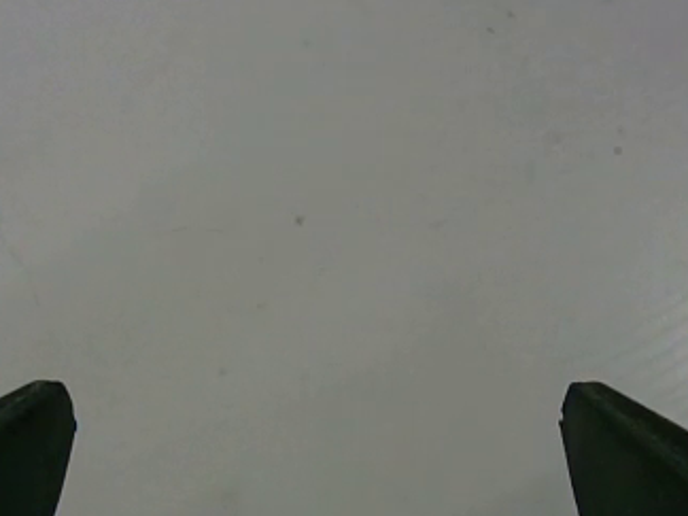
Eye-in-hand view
Q1. How far away from the viewer does the spot at pixel (37, 440) sit? Tell me briefly.
A1. Maybe 13.4 cm.

Q2. Determine whether the spot at pixel (368, 113) is located at a distance greater than 14 cm from the camera. Write 1 for yes and 0 for no.
A2. 1

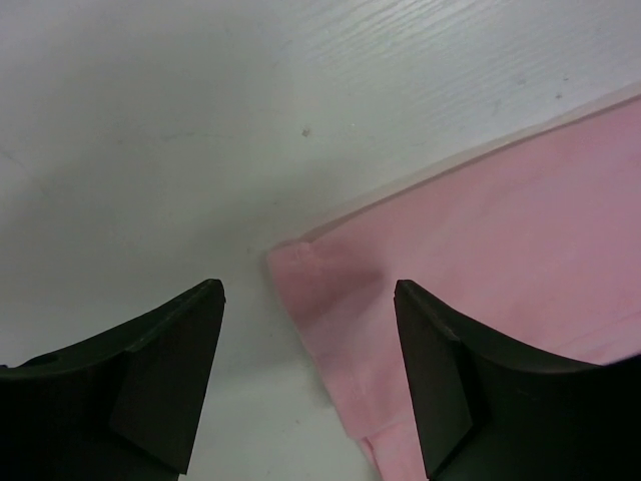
Q3. How far away from the viewer does the spot at pixel (310, 48) sit? Tell me briefly.
A3. Maybe 13.7 cm.

Q4. Determine whether the spot at pixel (86, 106) is located at a distance greater than 30 cm from the camera. Write 1 for yes and 0 for no.
A4. 0

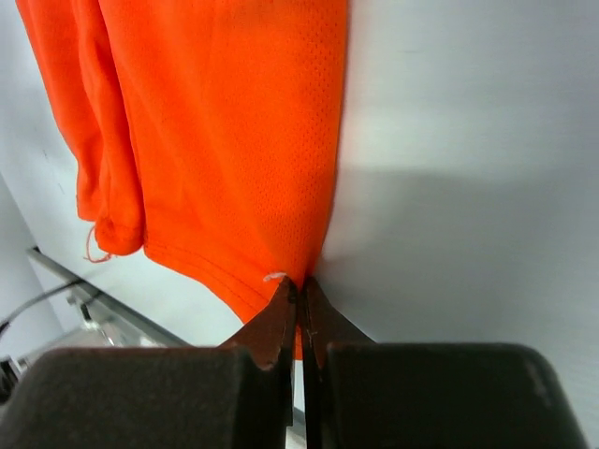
Q5. How far away from the viewer does the spot at pixel (551, 84) sit? Tell me briefly.
A5. Maybe 7.3 cm.

Q6. Determine whether the spot at pixel (63, 178) is located at a distance greater than 80 cm from the camera. Write 1 for yes and 0 for no.
A6. 0

